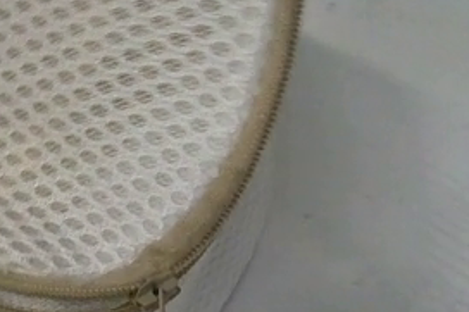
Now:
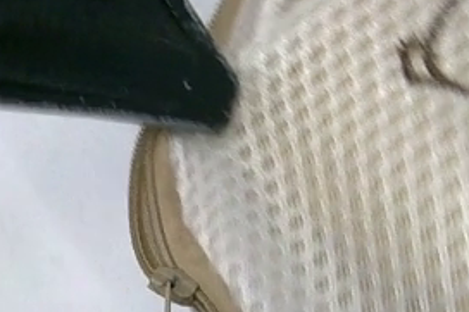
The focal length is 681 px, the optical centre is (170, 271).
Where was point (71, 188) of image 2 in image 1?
out of view
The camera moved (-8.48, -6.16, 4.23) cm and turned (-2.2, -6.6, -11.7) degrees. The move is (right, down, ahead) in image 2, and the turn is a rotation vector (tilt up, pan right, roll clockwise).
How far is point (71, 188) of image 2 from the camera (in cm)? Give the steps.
Match in image 1: out of view, so can't triangulate
Depth ≈ 33.0 cm
